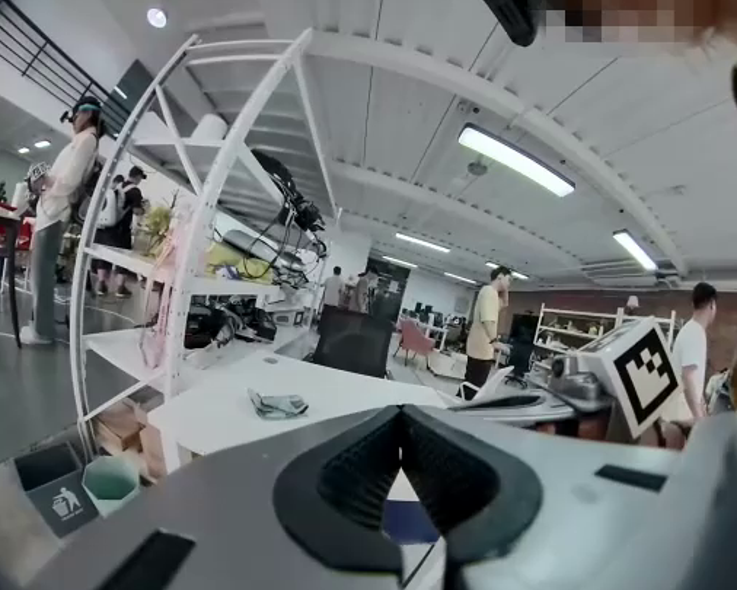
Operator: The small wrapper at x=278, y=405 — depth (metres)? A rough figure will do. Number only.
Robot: 0.53
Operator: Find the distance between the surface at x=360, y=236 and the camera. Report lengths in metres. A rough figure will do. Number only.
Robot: 4.85
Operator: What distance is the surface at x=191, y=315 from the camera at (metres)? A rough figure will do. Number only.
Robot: 1.03
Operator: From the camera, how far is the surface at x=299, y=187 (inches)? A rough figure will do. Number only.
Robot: 71
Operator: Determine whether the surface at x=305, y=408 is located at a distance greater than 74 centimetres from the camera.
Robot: no
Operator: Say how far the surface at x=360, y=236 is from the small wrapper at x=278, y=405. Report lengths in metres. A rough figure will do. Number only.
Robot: 4.61
